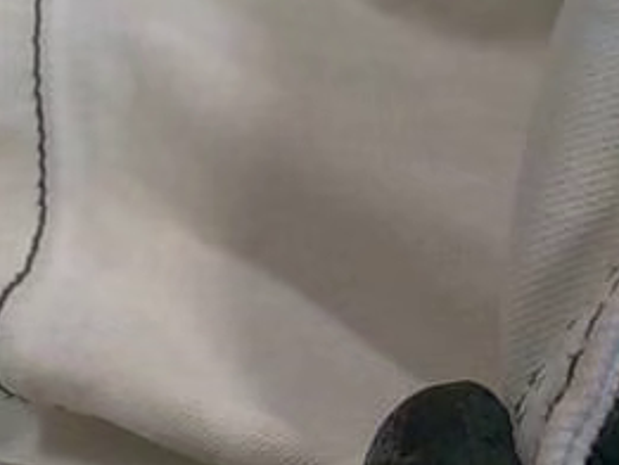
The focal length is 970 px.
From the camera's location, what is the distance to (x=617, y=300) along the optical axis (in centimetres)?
6.9

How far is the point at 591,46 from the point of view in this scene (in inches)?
3.79

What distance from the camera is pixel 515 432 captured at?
0.072 meters

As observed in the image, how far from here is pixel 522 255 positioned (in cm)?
9.4

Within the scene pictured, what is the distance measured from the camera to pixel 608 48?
95mm

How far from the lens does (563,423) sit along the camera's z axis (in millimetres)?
68

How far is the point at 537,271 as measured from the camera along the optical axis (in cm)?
9.3
